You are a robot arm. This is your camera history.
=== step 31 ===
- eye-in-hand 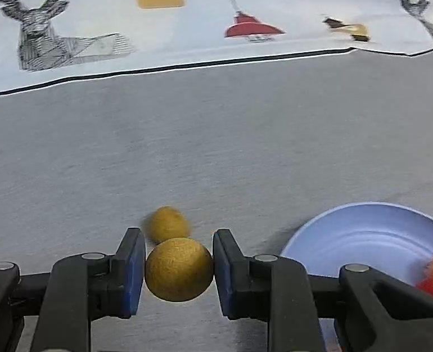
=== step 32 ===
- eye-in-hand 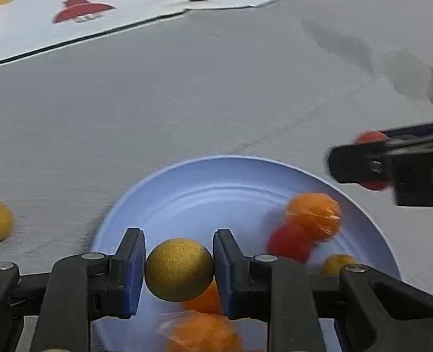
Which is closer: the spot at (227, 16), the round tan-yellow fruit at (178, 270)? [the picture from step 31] Should be the round tan-yellow fruit at (178, 270).
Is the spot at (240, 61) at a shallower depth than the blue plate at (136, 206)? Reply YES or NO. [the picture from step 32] NO.
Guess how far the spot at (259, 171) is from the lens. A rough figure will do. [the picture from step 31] I'd say 0.35 m.
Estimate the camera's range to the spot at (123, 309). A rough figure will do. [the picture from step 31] Approximately 0.11 m.
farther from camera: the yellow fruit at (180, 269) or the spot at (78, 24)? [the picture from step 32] The spot at (78, 24) is further away.
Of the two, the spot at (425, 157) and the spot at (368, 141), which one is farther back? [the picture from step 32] That's the spot at (368, 141).
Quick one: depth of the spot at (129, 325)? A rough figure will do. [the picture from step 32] Around 0.23 m.
